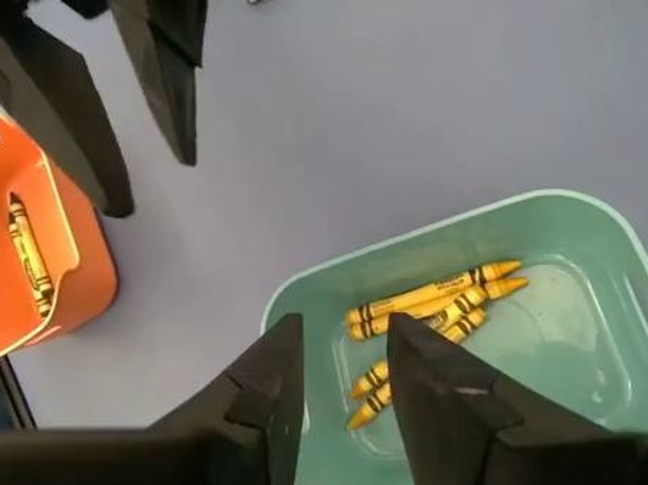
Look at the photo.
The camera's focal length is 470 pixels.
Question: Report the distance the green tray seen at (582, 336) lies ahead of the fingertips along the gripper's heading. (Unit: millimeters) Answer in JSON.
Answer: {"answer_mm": 90}

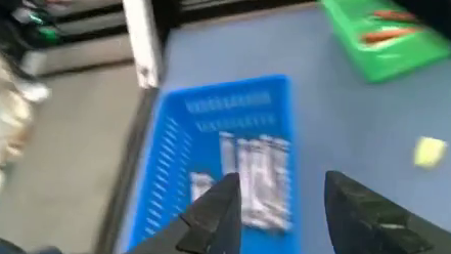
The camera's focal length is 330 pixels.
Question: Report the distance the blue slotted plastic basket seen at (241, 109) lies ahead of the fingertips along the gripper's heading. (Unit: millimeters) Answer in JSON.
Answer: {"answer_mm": 189}

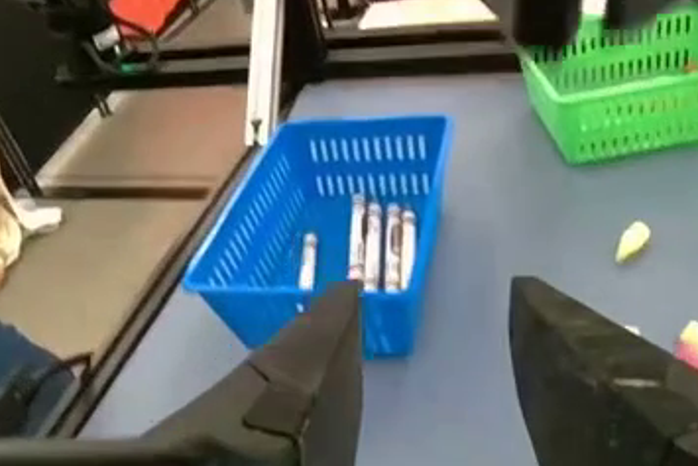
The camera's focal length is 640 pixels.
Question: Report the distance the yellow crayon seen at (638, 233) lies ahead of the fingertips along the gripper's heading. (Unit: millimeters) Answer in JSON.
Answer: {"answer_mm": 219}

